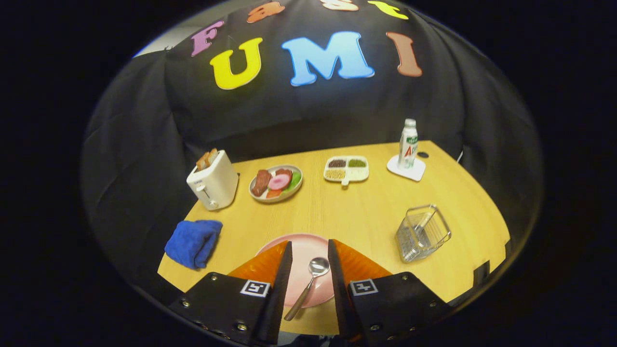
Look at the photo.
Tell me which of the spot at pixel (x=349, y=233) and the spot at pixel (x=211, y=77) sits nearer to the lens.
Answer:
spot at pixel (x=349, y=233)
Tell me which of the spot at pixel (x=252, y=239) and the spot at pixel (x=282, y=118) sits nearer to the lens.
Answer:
spot at pixel (x=252, y=239)
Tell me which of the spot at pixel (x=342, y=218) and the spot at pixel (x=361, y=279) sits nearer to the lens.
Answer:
spot at pixel (x=361, y=279)
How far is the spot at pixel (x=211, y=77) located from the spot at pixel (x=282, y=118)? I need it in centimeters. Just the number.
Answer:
47.6
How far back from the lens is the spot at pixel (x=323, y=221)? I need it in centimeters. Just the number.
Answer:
38.3
